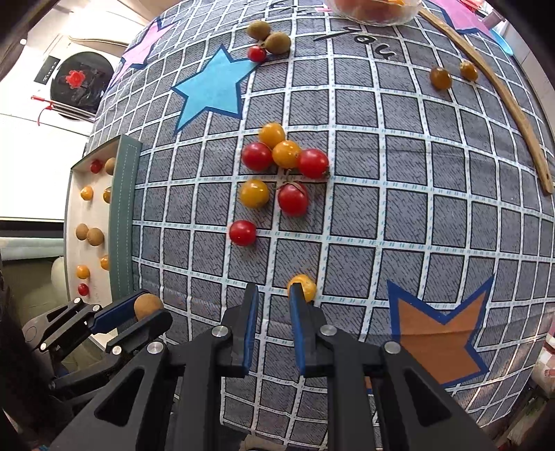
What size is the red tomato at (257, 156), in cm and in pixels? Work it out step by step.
Real size ≈ 2.3 cm
Opposite edges: (241, 156), (272, 156)
Apparent size = 272 - 241 = 31 px
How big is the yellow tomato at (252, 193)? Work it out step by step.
Real size ≈ 2.2 cm
Opposite edges: (239, 193), (269, 193)
Apparent size = 269 - 239 = 30 px
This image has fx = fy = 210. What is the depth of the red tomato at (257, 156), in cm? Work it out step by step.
Distance = focal length · real size / apparent size = 210 · 2.3 / 31 = 15.6 cm
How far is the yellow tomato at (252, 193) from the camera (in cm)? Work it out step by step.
Distance = focal length · real size / apparent size = 210 · 2.2 / 30 = 15.4 cm
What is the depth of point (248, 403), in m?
0.167
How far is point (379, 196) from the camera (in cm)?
13.7
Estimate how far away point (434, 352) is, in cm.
11.7
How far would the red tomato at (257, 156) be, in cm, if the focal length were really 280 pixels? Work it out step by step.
Distance = focal length · real size / apparent size = 280 · 2.3 / 31 = 20.8 cm
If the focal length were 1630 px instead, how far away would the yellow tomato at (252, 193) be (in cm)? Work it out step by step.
Distance = focal length · real size / apparent size = 1630 · 2.2 / 30 = 119.5 cm
